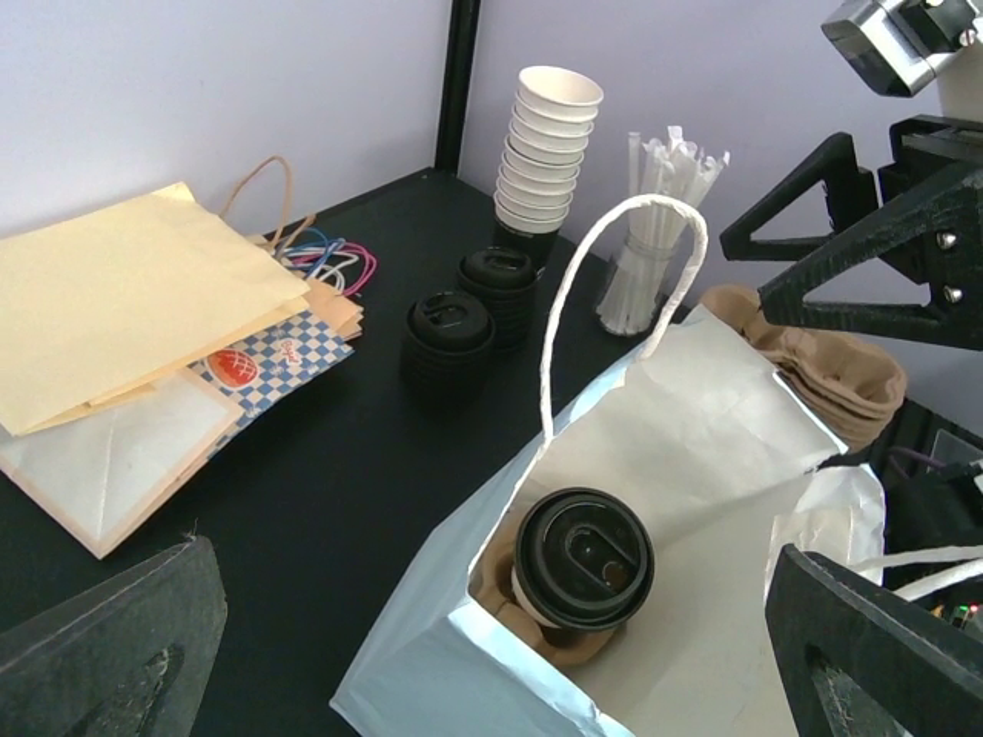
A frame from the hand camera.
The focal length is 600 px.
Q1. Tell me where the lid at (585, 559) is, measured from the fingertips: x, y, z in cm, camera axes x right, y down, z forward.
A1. (5.6, 8.1, 27.4)

